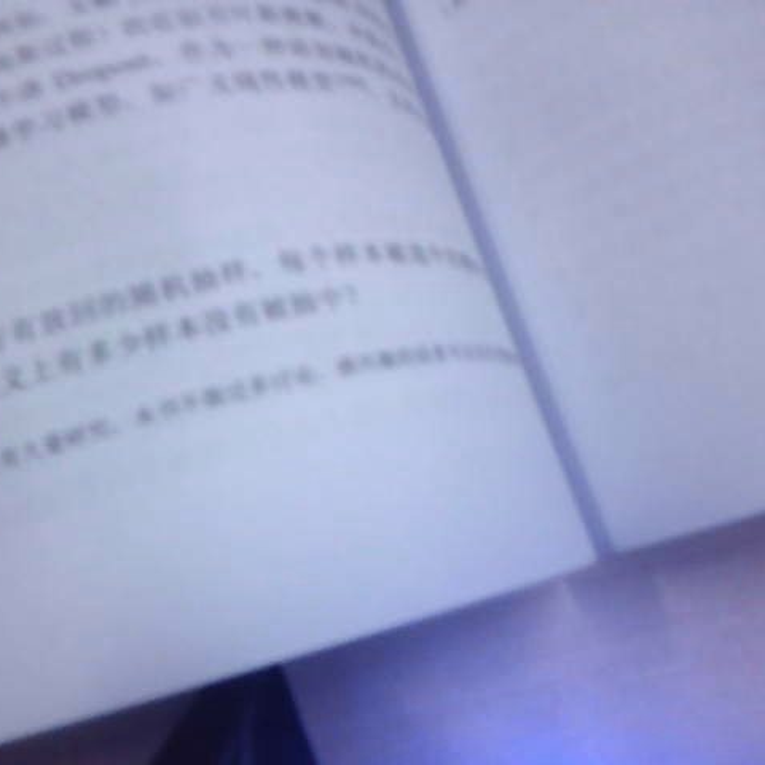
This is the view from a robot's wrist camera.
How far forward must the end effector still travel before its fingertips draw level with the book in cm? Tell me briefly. Approximately 1.4 cm.
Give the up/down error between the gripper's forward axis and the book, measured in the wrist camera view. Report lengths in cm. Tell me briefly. 4.3 cm up in the tool frame.
